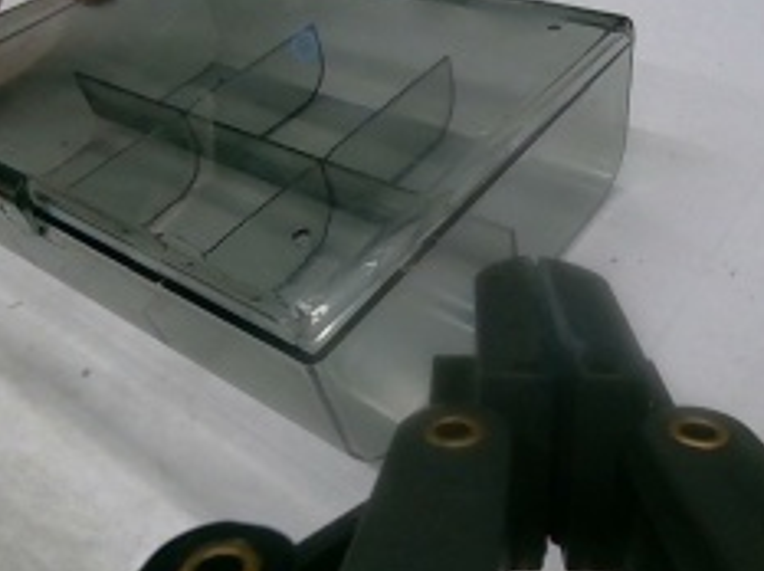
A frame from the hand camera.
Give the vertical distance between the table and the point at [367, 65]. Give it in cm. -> 1.9
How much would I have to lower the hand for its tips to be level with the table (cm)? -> 4.9
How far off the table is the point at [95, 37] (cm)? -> 3.7
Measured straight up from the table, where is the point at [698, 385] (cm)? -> 0.0
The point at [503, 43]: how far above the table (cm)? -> 3.9
